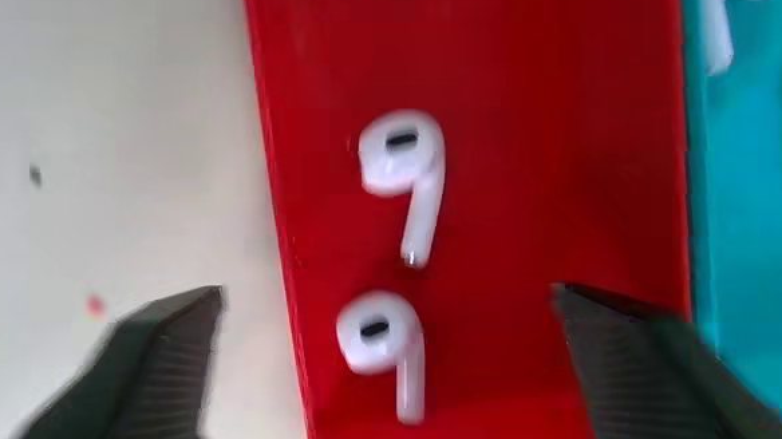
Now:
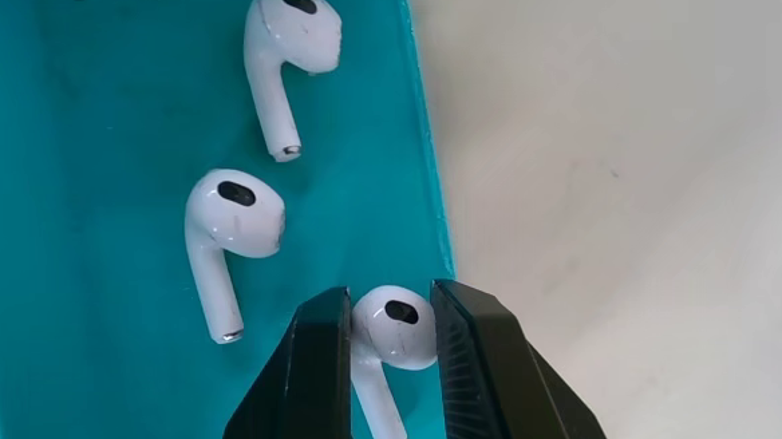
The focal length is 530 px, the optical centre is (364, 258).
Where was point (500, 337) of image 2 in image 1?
on the gripper
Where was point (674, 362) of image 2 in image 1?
out of view
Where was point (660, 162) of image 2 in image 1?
out of view
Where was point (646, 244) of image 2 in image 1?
out of view
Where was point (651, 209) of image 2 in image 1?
out of view
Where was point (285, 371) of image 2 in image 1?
on the gripper
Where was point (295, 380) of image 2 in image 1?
on the gripper
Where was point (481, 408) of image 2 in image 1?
on the gripper
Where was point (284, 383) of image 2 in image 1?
on the gripper
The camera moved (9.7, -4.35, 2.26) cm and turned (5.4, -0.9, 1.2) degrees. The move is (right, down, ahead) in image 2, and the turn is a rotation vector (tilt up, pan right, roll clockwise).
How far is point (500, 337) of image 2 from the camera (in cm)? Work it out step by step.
Match in image 1: it moves with the camera, so can't triangulate
Estimated depth ≈ 7.4 cm
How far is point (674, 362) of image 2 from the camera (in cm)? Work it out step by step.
Match in image 1: out of view, so can't triangulate
Estimated depth ≈ 15.0 cm
